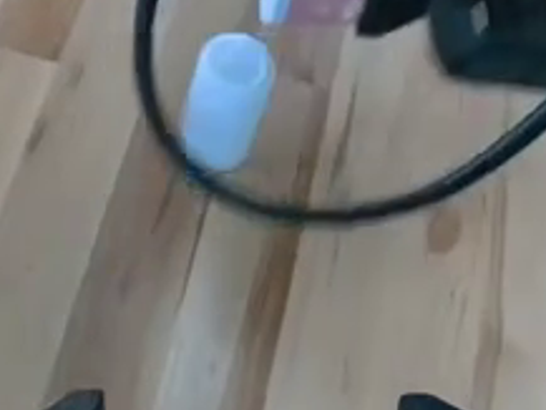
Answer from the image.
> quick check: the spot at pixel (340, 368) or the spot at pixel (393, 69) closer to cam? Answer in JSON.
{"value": "spot at pixel (340, 368)"}
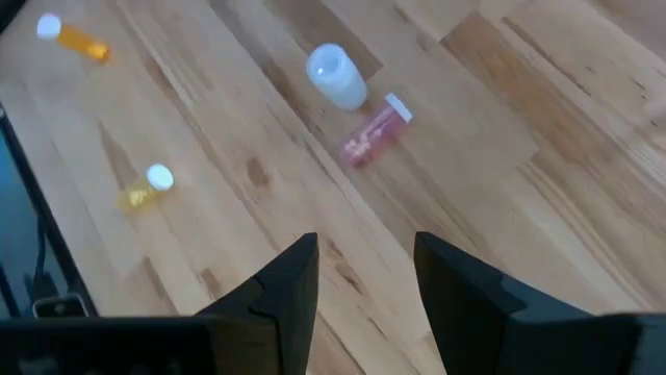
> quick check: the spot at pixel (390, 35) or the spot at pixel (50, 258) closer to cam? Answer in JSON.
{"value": "spot at pixel (390, 35)"}
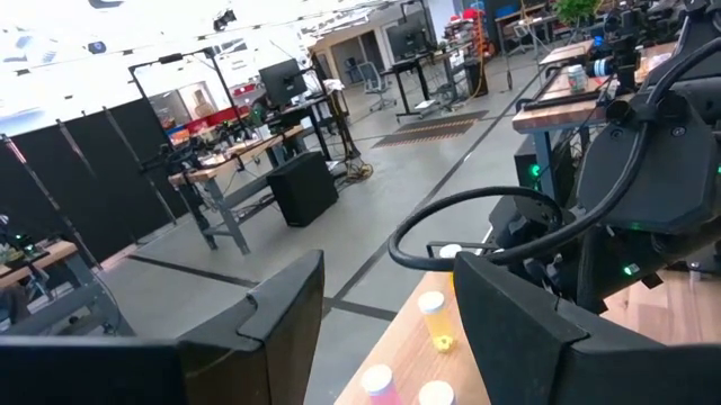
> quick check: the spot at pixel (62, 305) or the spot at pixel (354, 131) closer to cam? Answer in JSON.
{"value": "spot at pixel (62, 305)"}
